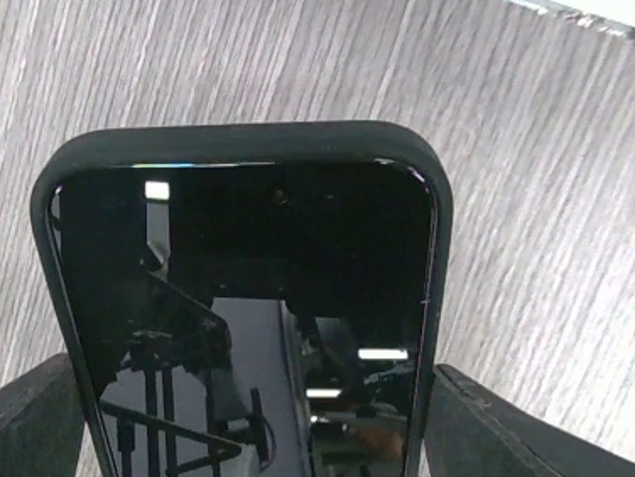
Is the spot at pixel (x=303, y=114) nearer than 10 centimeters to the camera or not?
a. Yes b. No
b

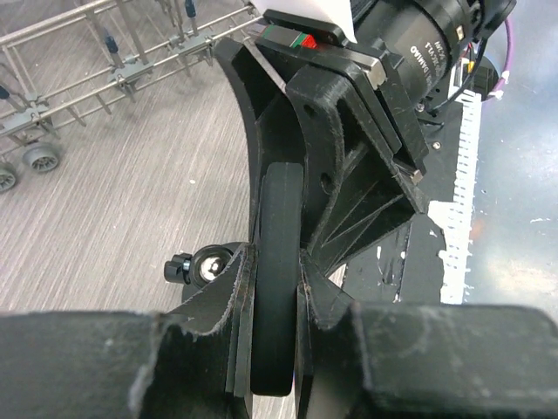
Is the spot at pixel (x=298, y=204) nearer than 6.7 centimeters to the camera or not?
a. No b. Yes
a

